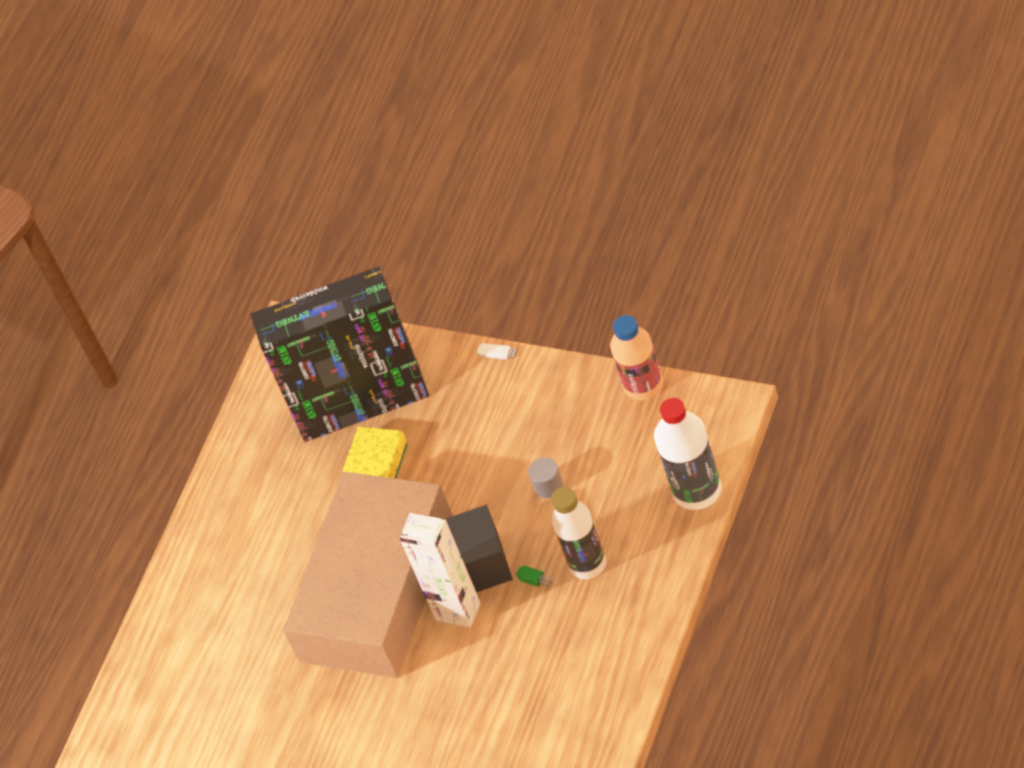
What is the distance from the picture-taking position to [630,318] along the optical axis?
4.182 meters

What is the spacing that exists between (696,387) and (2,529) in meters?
1.618

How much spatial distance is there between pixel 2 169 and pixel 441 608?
2.087 meters

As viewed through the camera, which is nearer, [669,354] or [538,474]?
[538,474]

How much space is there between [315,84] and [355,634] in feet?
6.570

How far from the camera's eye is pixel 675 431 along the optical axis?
13.259ft

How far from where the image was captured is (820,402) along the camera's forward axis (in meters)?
5.271

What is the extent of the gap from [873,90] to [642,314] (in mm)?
562

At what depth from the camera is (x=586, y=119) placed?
570.4 cm

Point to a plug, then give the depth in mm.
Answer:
(534, 576), 4129 mm

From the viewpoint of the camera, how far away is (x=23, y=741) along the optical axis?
5222mm

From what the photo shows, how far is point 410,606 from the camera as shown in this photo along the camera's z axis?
4114 millimetres

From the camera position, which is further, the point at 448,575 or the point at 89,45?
the point at 89,45

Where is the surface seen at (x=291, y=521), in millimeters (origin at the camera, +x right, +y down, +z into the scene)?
(-277, 173, 4271)

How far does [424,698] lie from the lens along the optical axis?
13.381 feet

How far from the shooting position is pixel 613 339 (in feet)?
13.784

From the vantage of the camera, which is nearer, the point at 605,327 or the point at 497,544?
the point at 497,544

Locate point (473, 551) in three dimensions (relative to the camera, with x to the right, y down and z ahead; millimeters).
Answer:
(-46, 202, 4104)
